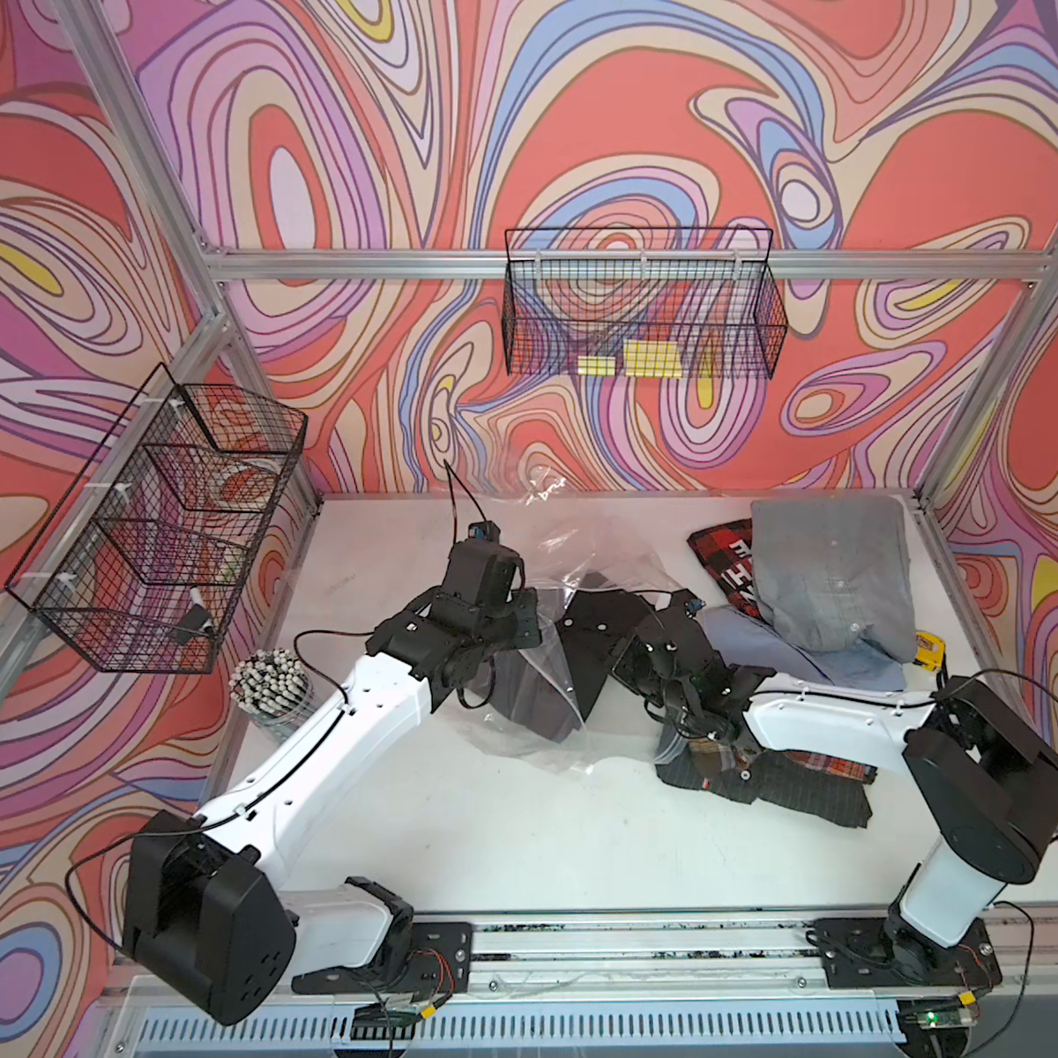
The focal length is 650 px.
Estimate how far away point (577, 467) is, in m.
1.232
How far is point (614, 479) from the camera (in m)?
1.253
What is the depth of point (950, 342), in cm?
103.8
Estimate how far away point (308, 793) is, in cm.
44.1
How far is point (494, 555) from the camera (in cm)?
60.7
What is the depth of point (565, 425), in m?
1.158
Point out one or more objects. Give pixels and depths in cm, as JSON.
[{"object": "red black buffalo plaid shirt", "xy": [726, 552], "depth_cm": 108.8}, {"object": "bundle of white sticks", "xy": [273, 681], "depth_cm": 76.9}]
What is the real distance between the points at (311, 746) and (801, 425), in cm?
97.7
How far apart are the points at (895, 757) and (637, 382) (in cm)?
76.3
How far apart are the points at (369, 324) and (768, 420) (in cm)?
68.9
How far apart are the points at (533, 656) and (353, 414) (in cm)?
60.6
